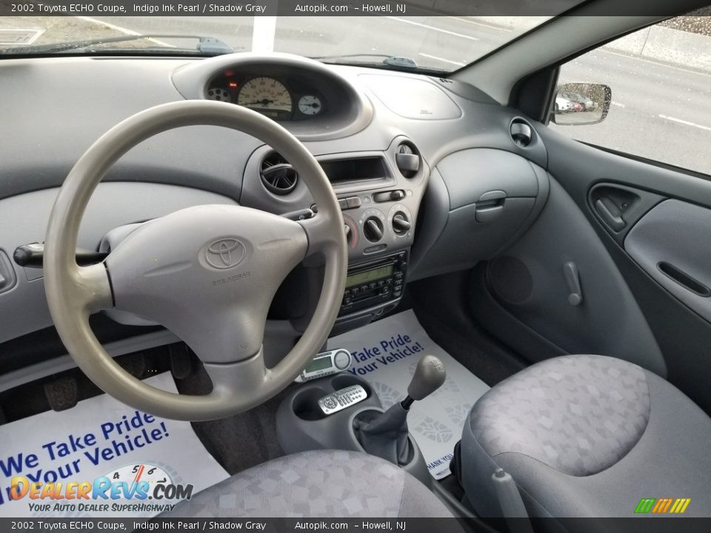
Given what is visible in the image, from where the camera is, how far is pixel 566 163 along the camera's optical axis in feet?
5.69

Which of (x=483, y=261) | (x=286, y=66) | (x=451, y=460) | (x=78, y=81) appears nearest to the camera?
(x=78, y=81)

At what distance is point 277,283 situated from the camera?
0.92m

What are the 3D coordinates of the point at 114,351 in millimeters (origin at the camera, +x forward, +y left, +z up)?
(1242, 540, -190)

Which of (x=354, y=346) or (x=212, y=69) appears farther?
(x=354, y=346)

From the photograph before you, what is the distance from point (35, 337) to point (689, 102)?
5.85ft

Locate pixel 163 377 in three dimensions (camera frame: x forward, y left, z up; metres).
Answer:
(1.68, 0.58, -0.34)

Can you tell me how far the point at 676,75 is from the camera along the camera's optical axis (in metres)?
1.57

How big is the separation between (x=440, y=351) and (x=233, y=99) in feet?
4.06

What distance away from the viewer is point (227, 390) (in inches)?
33.6

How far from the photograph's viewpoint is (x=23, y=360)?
1210 mm

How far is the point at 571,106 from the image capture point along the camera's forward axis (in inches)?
70.6

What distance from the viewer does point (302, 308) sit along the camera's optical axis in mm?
1347

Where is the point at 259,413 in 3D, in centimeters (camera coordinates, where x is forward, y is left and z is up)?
(169, 29, -45)

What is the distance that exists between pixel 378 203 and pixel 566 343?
87 centimetres

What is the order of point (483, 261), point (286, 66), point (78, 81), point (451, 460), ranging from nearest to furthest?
1. point (78, 81)
2. point (286, 66)
3. point (451, 460)
4. point (483, 261)

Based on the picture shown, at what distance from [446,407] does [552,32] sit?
48.1 inches

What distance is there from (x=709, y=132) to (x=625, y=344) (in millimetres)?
632

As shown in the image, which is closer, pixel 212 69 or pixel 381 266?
pixel 212 69

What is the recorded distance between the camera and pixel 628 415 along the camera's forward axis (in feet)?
4.02

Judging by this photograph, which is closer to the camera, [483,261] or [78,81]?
[78,81]

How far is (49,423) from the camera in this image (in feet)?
4.95

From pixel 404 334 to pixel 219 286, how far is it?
1.42m
